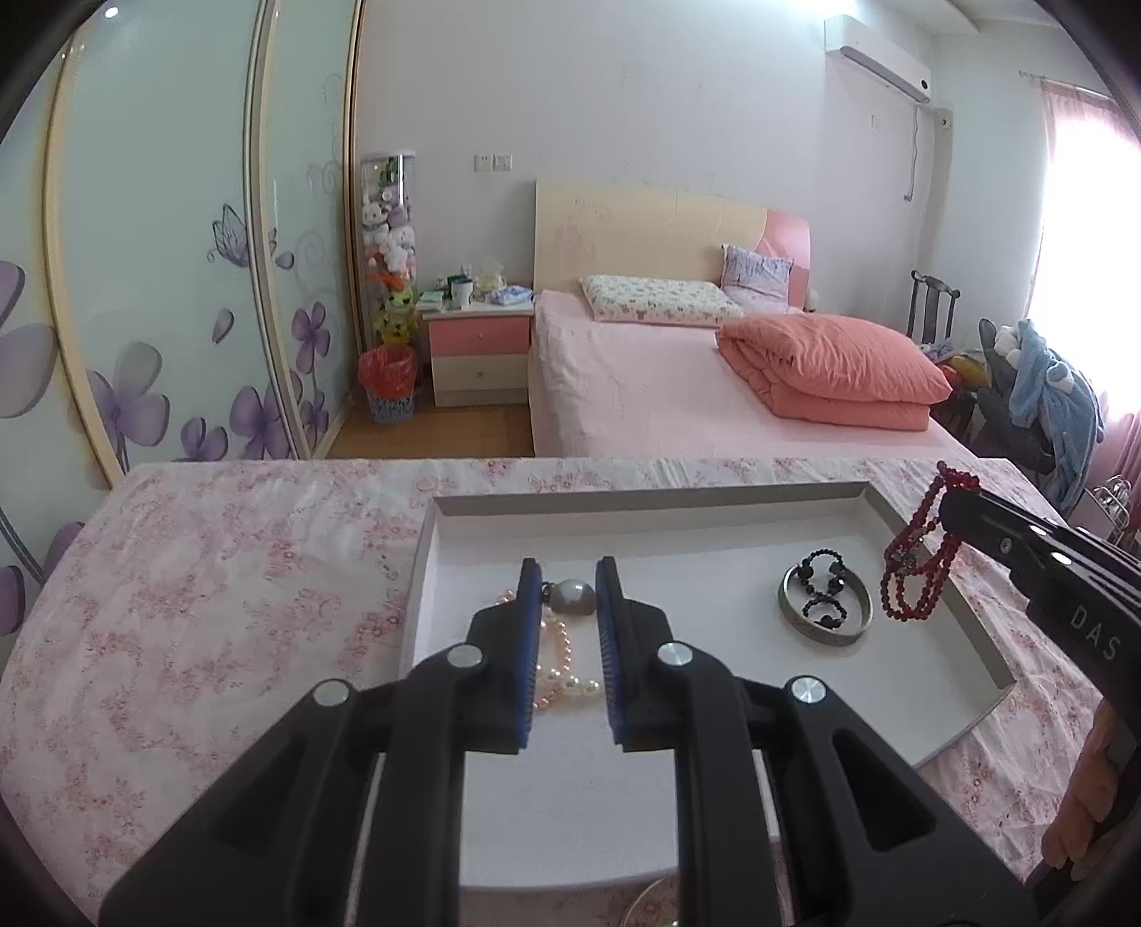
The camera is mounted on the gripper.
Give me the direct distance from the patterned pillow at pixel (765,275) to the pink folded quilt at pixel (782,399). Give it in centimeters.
The estimated distance from the pink folded quilt at pixel (782,399) to the patterned pillow at pixel (765,275) is 114.4 centimeters.
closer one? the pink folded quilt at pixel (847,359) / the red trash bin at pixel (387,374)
Of the pink folded quilt at pixel (847,359) and the red trash bin at pixel (387,374), the shallower in depth is the pink folded quilt.
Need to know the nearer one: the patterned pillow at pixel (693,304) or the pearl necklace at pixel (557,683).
Between the patterned pillow at pixel (693,304) and the pearl necklace at pixel (557,683), the one more in the foreground is the pearl necklace.
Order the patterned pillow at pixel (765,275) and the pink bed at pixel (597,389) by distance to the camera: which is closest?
Weighing the patterned pillow at pixel (765,275) against the pink bed at pixel (597,389) for camera distance, the nearer is the pink bed.
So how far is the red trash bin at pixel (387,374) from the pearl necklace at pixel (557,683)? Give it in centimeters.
Measured point to point, the red trash bin at pixel (387,374) and the pearl necklace at pixel (557,683) are 172.2 centimeters apart.
